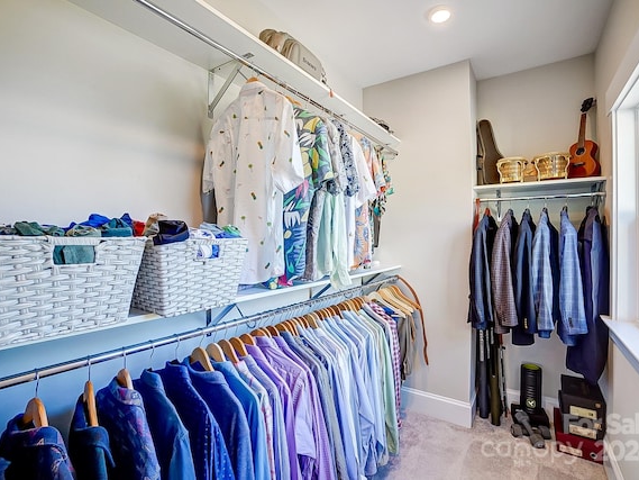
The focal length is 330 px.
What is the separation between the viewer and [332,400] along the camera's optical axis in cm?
132

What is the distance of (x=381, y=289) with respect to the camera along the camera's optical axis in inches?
94.1

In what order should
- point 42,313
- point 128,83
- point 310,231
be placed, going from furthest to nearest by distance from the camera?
point 310,231 > point 128,83 > point 42,313

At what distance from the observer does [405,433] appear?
7.29 ft

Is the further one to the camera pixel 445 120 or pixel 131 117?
pixel 445 120

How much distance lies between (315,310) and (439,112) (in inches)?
67.8

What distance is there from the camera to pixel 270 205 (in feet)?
4.20

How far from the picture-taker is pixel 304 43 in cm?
211

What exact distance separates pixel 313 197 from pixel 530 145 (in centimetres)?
200

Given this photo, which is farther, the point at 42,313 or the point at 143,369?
the point at 143,369

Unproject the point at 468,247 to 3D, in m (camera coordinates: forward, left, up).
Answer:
(2.33, -1.07, -0.06)

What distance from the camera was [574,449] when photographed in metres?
1.97

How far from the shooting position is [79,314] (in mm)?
771

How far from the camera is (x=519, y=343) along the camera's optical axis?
2.13 meters

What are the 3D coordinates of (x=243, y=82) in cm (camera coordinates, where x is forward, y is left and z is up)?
(158, 37, 76)

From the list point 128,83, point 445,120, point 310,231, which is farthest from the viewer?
point 445,120

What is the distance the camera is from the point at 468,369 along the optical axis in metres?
2.32

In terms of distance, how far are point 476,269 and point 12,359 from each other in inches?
90.6

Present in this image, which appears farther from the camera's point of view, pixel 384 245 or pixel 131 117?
pixel 384 245

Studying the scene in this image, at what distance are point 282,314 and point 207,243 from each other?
814 millimetres

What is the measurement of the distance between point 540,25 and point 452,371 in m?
2.32

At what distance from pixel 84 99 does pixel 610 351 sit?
2.81m

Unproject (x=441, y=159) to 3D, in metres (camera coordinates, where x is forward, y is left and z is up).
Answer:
(2.41, -0.91, 0.60)
